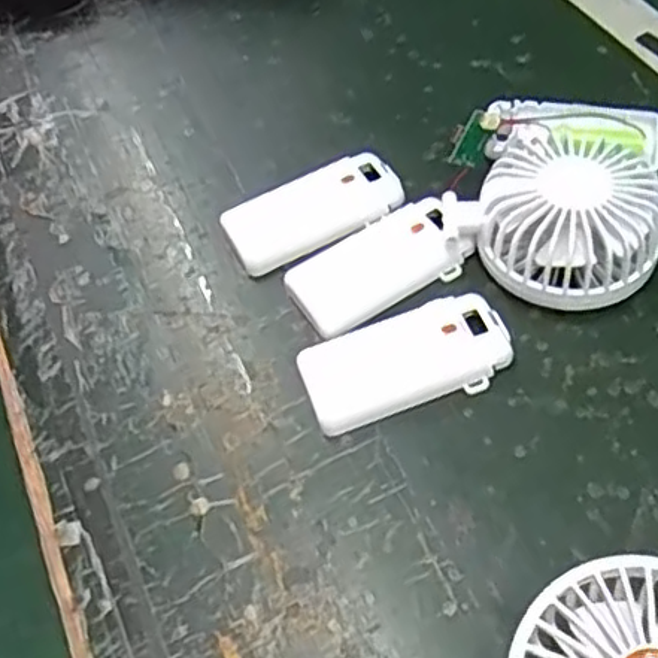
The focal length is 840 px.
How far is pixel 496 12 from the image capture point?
1.759 ft

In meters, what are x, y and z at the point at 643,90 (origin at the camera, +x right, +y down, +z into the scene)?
(0.186, -0.141, 0.477)

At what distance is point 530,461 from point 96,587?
181 mm

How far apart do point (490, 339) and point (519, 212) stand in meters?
0.060

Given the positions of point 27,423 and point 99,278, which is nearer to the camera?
point 27,423

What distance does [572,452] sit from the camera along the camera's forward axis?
0.349 meters

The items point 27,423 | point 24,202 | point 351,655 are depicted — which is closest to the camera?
point 351,655

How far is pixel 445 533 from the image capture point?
33.4 cm

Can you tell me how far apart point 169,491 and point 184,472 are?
0.033ft

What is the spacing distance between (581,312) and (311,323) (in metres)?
0.129

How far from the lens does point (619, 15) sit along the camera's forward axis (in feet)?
1.720

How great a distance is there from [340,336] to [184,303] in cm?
8.6

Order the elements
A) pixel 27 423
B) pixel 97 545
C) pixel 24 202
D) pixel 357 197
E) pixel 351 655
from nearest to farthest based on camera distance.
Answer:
pixel 351 655 → pixel 97 545 → pixel 27 423 → pixel 357 197 → pixel 24 202

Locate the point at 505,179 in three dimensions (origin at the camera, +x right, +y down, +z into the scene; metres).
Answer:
(0.083, -0.070, 0.387)

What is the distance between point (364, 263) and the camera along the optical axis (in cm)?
40.6

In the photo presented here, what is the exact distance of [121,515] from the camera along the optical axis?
0.356m

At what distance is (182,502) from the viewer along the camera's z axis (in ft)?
1.169

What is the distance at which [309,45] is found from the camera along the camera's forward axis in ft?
1.780

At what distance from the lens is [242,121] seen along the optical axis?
1.644ft

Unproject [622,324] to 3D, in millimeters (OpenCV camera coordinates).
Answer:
(137, -2, 383)

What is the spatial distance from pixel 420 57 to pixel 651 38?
5.83 inches

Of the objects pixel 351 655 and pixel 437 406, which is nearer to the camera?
pixel 351 655
